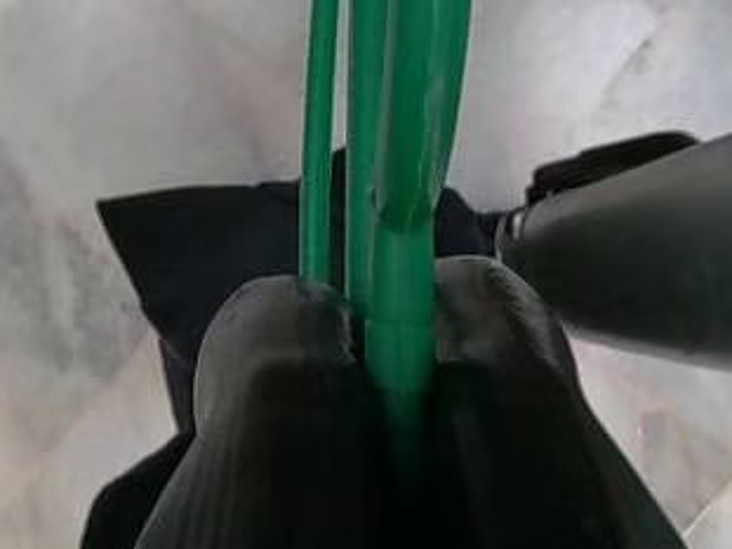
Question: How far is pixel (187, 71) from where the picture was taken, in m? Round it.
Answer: 0.73 m

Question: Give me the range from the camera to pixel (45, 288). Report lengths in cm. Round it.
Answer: 74 cm

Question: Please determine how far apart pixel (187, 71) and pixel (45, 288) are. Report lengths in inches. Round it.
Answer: 8 in

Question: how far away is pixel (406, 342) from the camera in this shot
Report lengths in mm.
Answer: 72 mm

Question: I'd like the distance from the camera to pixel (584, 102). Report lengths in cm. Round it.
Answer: 74 cm

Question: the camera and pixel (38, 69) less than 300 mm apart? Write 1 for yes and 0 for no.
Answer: 0

